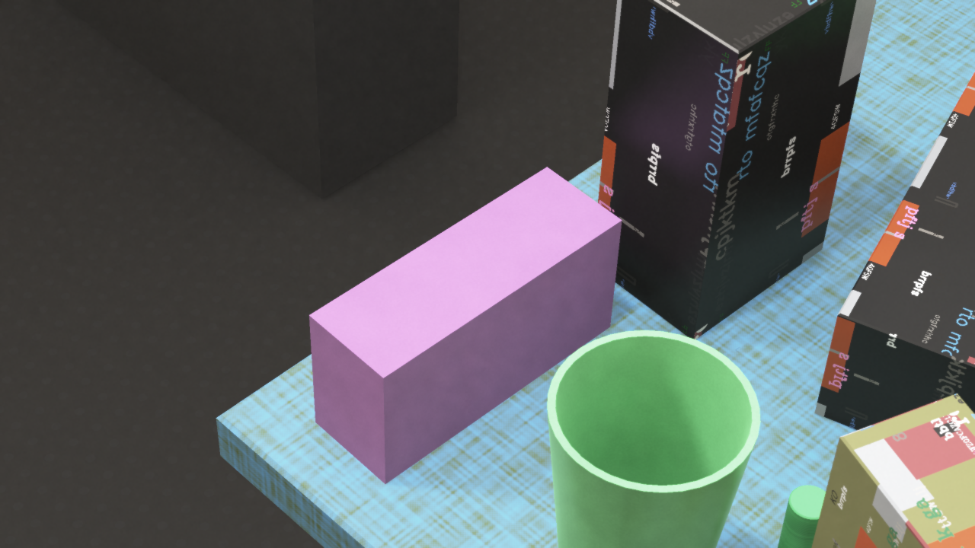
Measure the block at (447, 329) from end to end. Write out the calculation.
Actual span ≈ 15.7 cm
Edge pixels: (315, 422), (612, 214)
Span in the image = √((612 − 315)² + (422 − 214)²) = 363 px
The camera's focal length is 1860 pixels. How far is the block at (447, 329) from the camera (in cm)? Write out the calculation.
Depth = focal length × actual span ÷ span in the image = 1860 × 15.7 ÷ 363 = 80.4 cm
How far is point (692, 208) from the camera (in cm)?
80.1
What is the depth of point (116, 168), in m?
2.074
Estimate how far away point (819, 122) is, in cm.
81.4
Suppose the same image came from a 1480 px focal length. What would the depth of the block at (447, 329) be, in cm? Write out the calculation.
Depth = focal length × actual span ÷ span in the image = 1480 × 15.7 ÷ 363 = 64.0 cm
